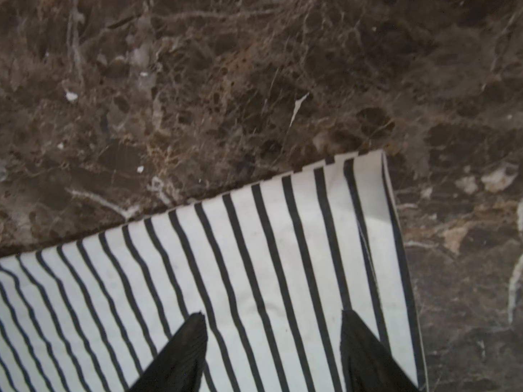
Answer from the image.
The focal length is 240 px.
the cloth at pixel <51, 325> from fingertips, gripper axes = Left by 176 mm / down by 89 mm / forward by 61 mm
